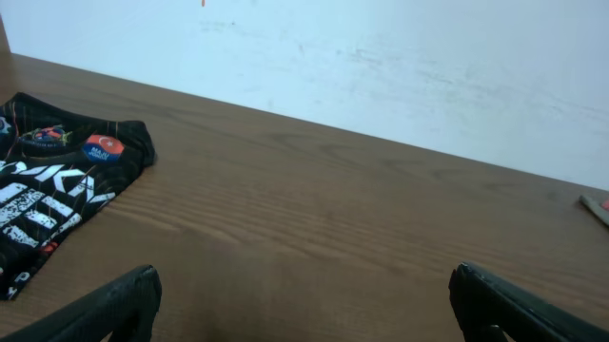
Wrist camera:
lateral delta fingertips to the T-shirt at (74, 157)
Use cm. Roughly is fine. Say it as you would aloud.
twenty-five centimetres to the left
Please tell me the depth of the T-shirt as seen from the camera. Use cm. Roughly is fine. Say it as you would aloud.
thirty-three centimetres
